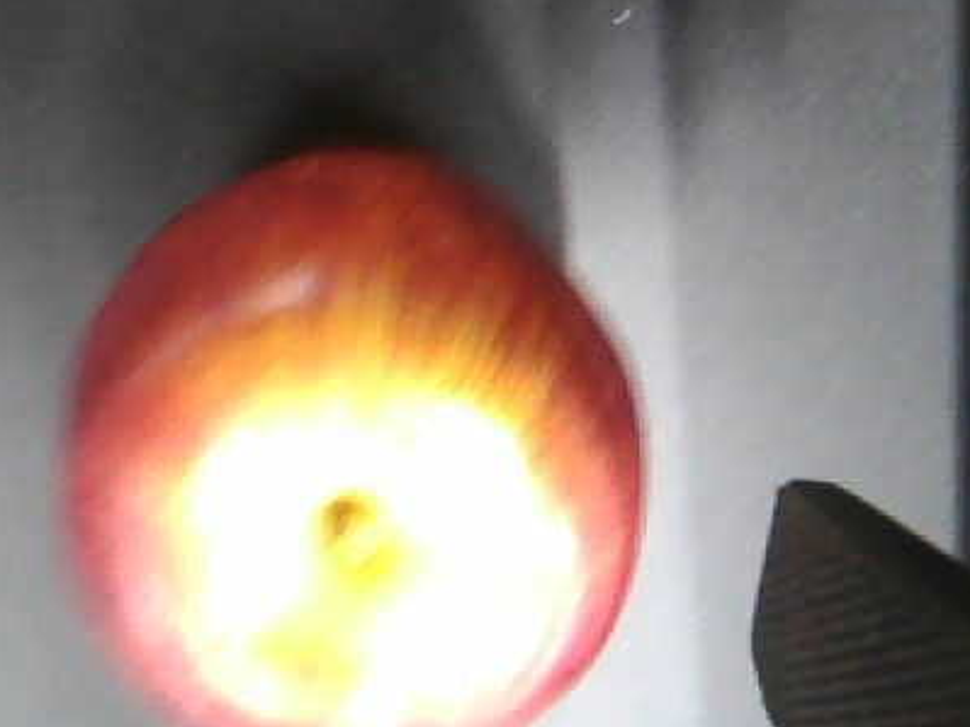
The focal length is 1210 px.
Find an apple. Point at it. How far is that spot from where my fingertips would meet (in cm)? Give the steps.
Where the fingertips would meet: pixel (340, 567), depth: about 12.0 cm
Apple: pixel (351, 465), depth: about 13.8 cm
Ahead = object depth - fingertip depth = 13.8 - 12.0 = 1.8 cm
Right of the fingertips: about 0.1 cm
Down from the fingertips: about -0.7 cm
Total distance = sqrt(ahead^2 + right^2 + down^2) = sqrt(1.8^2 + 0.1^2 + (-0.7)^2) = 1.9 cm
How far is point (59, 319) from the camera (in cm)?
20.7
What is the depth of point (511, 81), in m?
0.195
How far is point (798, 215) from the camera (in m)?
0.200
